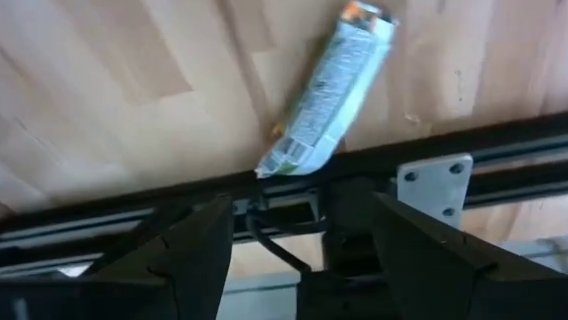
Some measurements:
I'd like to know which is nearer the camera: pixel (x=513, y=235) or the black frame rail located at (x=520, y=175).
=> I'd say the black frame rail located at (x=520, y=175).
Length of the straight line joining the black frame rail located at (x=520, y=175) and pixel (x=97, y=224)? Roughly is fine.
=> Just about 14 inches.
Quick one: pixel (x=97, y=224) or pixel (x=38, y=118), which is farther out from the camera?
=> It would be pixel (x=97, y=224).
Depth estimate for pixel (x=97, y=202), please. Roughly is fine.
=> Around 11 inches.
